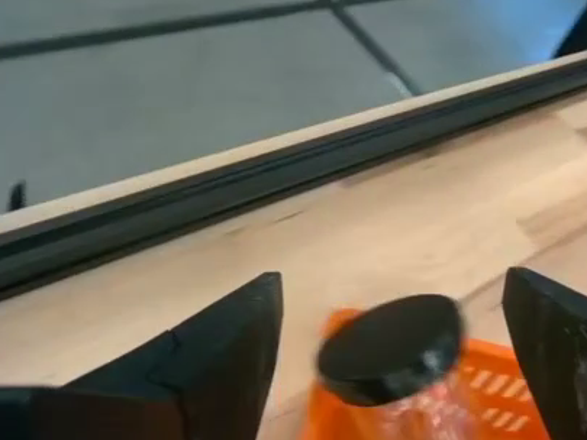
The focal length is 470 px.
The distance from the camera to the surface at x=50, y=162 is 1359 millimetres.
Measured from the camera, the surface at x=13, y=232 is 216 millimetres away.
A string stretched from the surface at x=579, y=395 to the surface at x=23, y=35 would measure 1966 millimetres.
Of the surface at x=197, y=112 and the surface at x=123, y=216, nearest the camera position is the surface at x=123, y=216.
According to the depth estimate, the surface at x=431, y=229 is 263 millimetres from the camera.
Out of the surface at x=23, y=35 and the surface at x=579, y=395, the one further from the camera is the surface at x=23, y=35.
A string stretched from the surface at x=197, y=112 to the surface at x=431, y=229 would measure 1367 millimetres.
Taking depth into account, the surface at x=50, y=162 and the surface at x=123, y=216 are 1279 millimetres apart.
